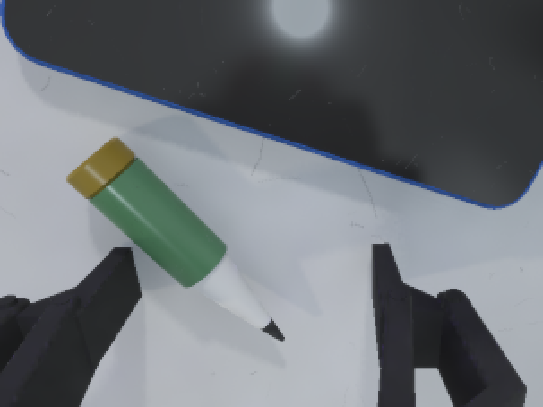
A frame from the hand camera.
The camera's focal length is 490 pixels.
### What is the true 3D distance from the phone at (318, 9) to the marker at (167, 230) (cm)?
Roughly 7.5 centimeters in a straight line.

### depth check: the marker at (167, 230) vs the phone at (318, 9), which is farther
It's the marker.

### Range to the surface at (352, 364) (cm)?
It's 19.2 centimeters away.

